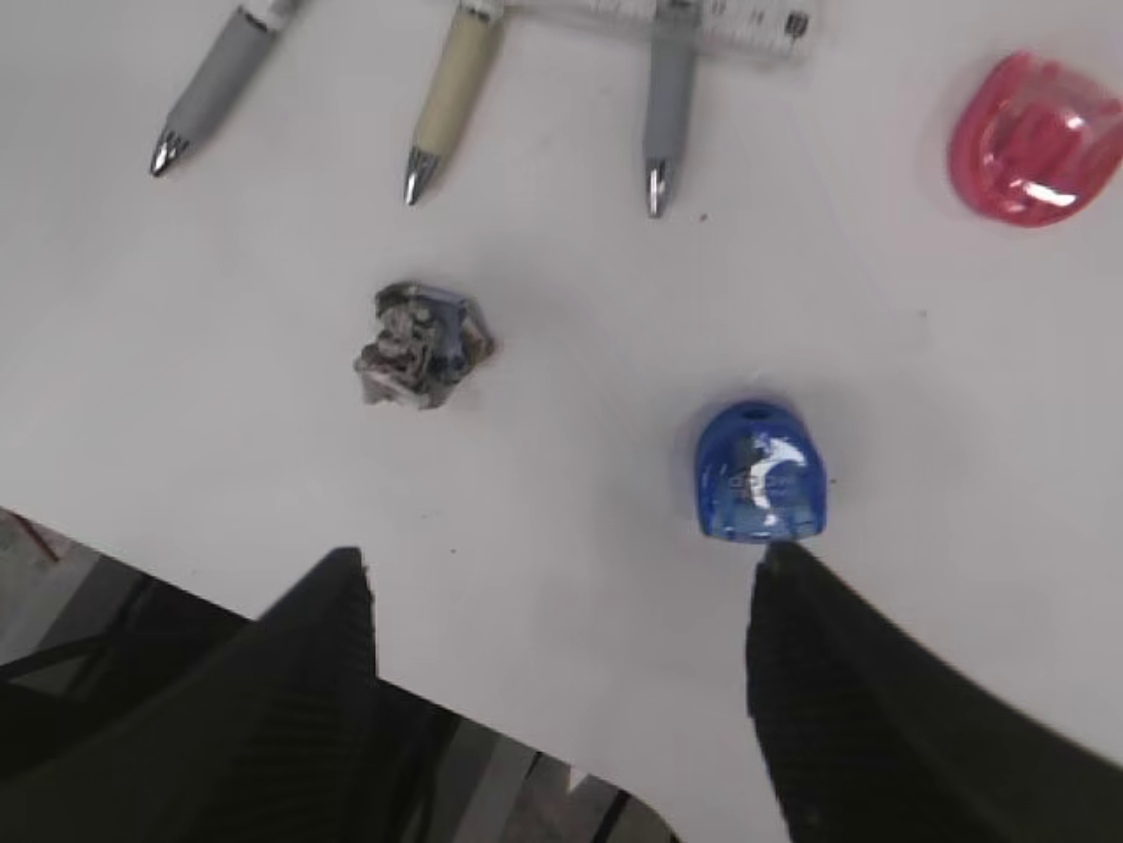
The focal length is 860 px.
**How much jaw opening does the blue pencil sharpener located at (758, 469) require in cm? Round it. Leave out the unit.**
4

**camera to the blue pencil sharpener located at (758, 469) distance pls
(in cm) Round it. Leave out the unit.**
25

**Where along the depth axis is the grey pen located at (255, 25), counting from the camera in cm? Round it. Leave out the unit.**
23

